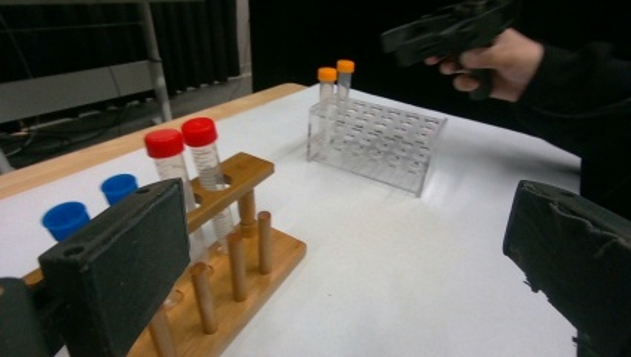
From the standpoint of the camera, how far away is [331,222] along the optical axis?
332 mm

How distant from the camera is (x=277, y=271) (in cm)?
25.6

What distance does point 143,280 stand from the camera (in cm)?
6.9

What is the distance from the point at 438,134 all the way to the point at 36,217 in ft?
1.381

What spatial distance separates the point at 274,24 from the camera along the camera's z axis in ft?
4.608

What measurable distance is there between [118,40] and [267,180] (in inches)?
78.14

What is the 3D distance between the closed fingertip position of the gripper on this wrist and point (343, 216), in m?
0.232

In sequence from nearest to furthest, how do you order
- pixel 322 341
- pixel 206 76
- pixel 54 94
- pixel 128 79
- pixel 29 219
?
1. pixel 322 341
2. pixel 29 219
3. pixel 54 94
4. pixel 128 79
5. pixel 206 76

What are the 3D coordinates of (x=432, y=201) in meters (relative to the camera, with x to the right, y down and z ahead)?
(0.135, 0.026, 0.373)

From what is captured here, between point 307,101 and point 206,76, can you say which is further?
point 206,76

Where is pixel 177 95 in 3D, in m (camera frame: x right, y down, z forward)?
(-1.003, -0.606, 2.347)

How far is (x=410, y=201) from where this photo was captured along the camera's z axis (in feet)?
1.218

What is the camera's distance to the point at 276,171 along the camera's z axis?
409 millimetres

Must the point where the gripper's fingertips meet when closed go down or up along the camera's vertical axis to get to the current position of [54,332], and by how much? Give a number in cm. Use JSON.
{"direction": "down", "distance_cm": 1.8}

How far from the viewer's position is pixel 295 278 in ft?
0.882

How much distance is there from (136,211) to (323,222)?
0.885 feet

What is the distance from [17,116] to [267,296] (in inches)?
66.26

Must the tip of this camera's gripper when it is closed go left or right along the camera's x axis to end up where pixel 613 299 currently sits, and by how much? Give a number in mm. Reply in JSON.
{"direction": "right", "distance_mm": 43}

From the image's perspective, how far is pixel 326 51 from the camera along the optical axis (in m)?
1.274

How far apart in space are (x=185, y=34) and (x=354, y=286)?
2.413m

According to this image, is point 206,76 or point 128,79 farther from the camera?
point 206,76

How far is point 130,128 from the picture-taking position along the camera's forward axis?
6.070 ft

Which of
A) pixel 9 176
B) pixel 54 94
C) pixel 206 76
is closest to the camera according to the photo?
pixel 9 176

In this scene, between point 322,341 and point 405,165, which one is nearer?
point 322,341

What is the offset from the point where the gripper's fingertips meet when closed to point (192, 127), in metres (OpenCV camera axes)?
(-0.085, -0.039, 0.085)

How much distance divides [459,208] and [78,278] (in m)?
0.370

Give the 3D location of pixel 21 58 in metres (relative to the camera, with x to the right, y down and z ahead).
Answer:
(-1.397, -0.572, 1.527)
